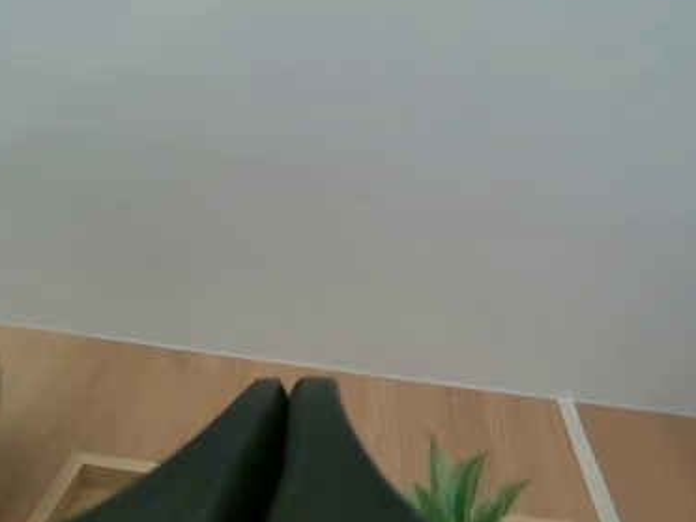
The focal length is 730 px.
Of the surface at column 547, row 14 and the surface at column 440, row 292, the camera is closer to the surface at column 547, row 14.
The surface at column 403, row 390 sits 20.5 in from the camera.
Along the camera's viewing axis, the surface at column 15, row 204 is 19.4 in out.
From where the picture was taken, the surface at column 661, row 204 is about 18.2 in away.
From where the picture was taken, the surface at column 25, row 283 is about 20.5 in away.
